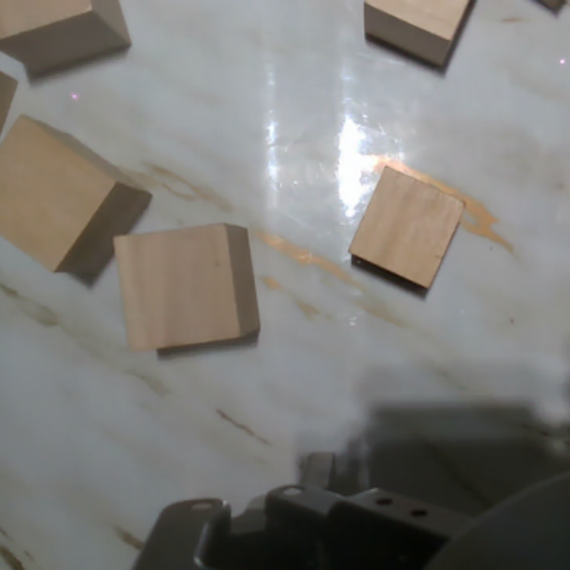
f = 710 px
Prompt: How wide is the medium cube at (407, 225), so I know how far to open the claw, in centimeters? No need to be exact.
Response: From the image, the width of the medium cube at (407, 225) is estimated at 5 cm.

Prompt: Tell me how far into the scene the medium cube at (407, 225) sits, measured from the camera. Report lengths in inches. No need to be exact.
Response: In camera coordinates, the medium cube at (407, 225) has a depth of 15 in.

